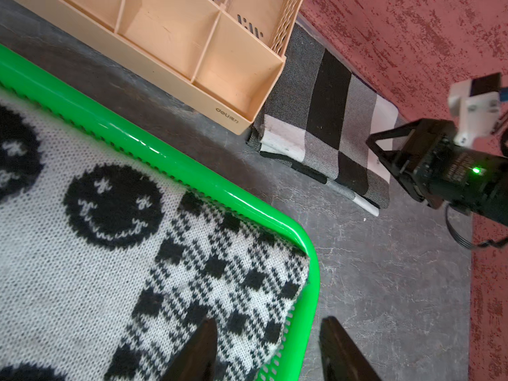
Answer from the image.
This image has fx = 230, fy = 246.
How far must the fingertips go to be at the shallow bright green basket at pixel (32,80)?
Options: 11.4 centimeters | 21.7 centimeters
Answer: 21.7 centimeters
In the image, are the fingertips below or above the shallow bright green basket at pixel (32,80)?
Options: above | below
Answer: below
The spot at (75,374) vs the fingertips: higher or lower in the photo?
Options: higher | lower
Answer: lower
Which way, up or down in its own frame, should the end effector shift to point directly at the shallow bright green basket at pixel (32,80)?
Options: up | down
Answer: up
